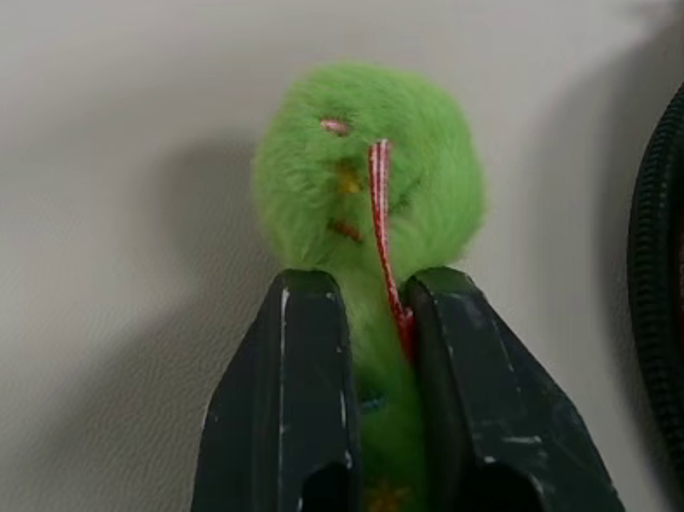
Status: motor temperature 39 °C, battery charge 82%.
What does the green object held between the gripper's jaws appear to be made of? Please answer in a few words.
Soft, fuzzy plush fabric

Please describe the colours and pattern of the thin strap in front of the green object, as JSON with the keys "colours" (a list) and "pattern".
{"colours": ["red", "white"], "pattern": "lengthwise stripes"}

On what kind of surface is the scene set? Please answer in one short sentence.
The scene is set on a pale, off-white surface with a fine, leather-like grain.

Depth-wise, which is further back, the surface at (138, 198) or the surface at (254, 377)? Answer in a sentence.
The surface at (138, 198) is deeper.

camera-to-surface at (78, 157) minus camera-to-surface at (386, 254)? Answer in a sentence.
It's 2.6 cm farther away.

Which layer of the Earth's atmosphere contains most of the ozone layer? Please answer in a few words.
The stratosphere

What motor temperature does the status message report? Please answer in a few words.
39 °C

